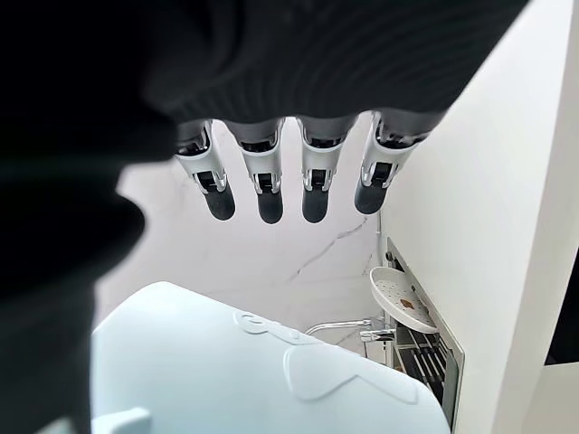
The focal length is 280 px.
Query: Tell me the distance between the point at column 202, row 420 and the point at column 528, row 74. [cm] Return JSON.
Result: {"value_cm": 35.0}
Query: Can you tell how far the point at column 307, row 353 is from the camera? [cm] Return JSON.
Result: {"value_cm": 12.3}
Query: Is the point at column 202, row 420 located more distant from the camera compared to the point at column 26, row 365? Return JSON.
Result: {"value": true}
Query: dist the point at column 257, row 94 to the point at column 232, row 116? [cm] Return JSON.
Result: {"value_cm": 1.1}
